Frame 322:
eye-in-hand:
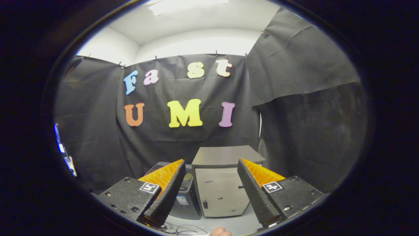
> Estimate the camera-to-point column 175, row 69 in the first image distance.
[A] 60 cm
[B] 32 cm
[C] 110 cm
C
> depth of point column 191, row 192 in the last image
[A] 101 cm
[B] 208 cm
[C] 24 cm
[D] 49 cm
D
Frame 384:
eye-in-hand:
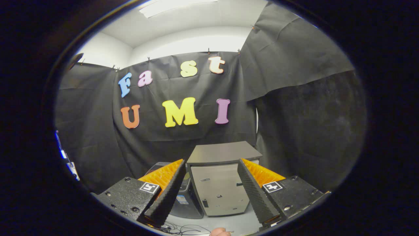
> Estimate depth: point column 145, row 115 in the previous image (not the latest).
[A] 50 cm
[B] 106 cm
B
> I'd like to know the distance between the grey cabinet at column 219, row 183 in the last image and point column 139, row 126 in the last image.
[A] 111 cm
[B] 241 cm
A
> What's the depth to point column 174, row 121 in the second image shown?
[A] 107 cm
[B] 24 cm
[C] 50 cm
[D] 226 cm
A
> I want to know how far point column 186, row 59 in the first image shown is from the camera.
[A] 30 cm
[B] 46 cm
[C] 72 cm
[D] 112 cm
D
